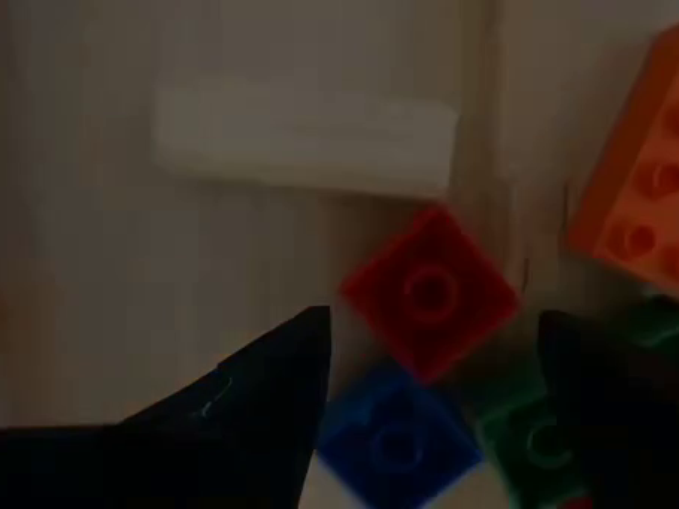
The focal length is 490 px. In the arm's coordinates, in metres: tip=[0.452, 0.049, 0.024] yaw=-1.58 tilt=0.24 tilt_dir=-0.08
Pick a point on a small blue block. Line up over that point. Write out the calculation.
Small blue block: at (397, 448)
Where the gripper would land: (437, 316)
Offset right in the image ≈ -0.009 m
Offset up in the image ≈ -0.035 m
Image right, in the arm's axes = (cos(yaw), sin(yaw)) = (cos(-1.58), sin(-1.58)) = (-0.009, -1.000)
Image up, in the arm's axes = (-sin(yaw), cos(yaw)) = (1.000, -0.009)
Move = offset right × image right + offset up × image up = -0.009 × (-0.009, -1.000) + (-0.035) × (1.000, -0.009) = (-0.035, 0.009) m
Target = tip + move = (0.452, 0.049) + (-0.035, 0.009) = (0.417, 0.058) m
Length of the move = √((-0.035)² + 0.009²) = 0.036 m
Already lined up (within 0.02 m)? 0.036 ≥ 0.02, so no
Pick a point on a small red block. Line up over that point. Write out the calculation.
Small red block: at (435, 299)
Where the gripper would land: (437, 316)
Offset right in the image ≈ 0.000 m
Offset up in the image ≈ 0.004 m
Image right, in the arm's axes = (cos(yaw), sin(yaw)) = (cos(-1.58), sin(-1.58)) = (-0.009, -1.000)
Image up, in the arm's axes = (-sin(yaw), cos(yaw)) = (1.000, -0.009)
Move = offset right × image right + offset up × image up = 0.000 × (-0.009, -1.000) + 0.004 × (1.000, -0.009) = (0.004, 0.000) m
Target = tip + move = (0.452, 0.049) + (0.004, 0.000) = (0.456, 0.049) m
Length of the move = √(0.004² + 0.000²) = 0.004 m
Already lined up (within 0.02 m)? 0.004 < 0.02, so yes
